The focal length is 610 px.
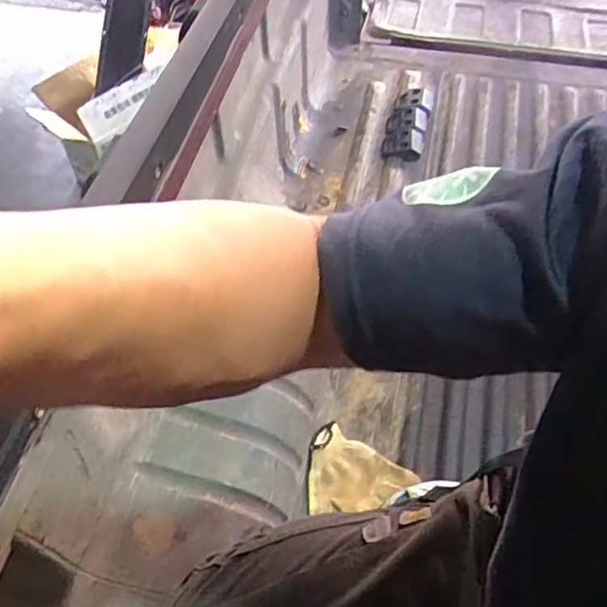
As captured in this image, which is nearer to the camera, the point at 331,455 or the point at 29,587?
the point at 29,587

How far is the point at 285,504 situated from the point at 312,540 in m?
0.234

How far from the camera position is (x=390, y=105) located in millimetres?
1608

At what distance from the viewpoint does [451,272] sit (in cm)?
27.5

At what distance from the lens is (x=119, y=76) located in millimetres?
2557

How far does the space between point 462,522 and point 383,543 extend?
82 millimetres

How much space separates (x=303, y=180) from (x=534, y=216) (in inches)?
48.74

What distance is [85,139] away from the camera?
233.3 centimetres

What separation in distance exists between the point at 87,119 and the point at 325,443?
1.871m

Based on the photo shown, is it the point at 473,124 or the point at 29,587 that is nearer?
the point at 29,587

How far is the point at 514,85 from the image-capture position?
5.536 feet

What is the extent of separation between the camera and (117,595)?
71.8 cm

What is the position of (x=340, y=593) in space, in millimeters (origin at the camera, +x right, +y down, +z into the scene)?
(36, 283, 596)

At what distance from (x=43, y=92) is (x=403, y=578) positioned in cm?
252.6

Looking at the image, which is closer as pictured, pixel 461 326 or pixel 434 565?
pixel 461 326

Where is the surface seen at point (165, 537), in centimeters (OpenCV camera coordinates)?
(-17.3, 29.4, 76.7)

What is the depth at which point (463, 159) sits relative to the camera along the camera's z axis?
1.570 m

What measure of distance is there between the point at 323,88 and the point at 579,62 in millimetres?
763

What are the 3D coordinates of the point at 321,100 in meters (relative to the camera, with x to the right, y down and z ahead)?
(0.050, -0.550, 1.652)

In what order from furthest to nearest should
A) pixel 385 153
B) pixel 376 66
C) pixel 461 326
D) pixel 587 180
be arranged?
1. pixel 376 66
2. pixel 385 153
3. pixel 461 326
4. pixel 587 180

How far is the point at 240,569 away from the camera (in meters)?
0.635

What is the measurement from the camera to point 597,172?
247 millimetres

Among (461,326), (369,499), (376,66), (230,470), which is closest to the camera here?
(461,326)
